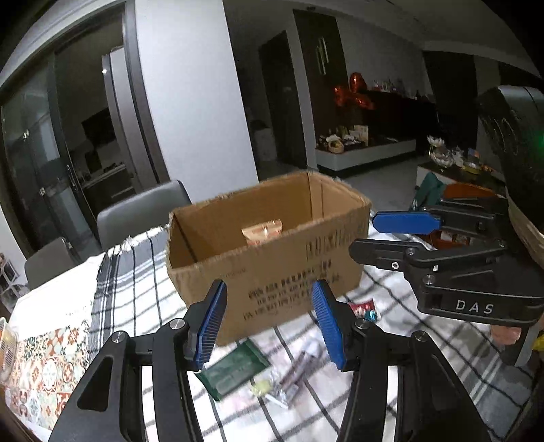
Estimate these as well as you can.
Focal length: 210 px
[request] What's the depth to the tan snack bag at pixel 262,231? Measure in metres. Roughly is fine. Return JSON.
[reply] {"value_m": 0.34}
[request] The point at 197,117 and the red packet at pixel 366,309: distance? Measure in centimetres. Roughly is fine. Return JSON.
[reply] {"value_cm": 134}
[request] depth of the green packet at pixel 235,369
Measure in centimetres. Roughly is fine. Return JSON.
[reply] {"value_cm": 22}
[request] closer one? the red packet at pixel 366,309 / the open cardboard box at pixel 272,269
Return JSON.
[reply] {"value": "open cardboard box"}
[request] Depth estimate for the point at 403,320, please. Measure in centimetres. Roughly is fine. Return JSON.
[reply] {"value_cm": 23}
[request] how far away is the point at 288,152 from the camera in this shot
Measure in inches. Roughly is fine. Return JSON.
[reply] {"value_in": 125}
